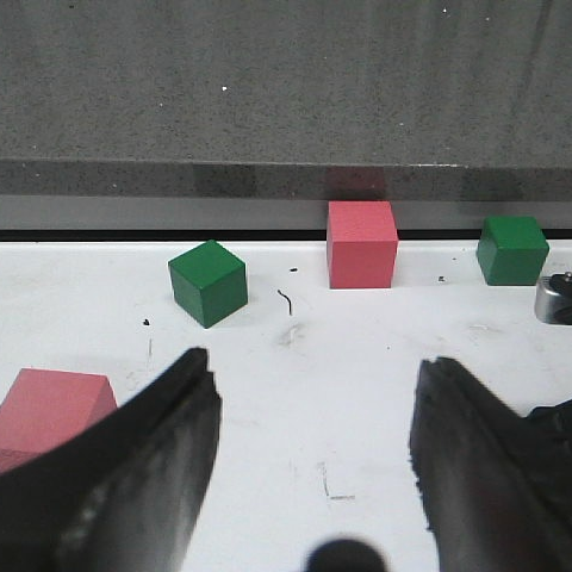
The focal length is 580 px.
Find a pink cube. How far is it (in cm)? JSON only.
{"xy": [362, 235], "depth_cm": 51.7}
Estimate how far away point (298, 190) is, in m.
0.559
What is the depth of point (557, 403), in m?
0.467
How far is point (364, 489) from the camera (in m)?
0.405
